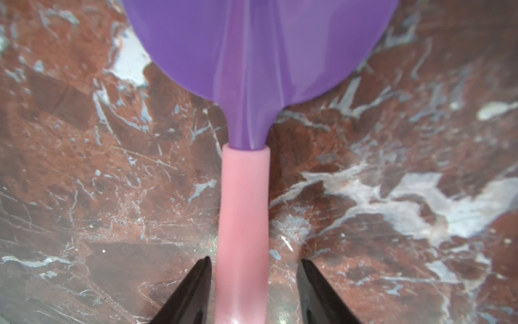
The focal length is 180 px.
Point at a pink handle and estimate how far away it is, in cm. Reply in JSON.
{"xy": [243, 210], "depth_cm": 6.5}
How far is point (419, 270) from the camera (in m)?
0.086
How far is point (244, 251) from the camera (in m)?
0.068
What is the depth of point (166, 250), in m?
0.123
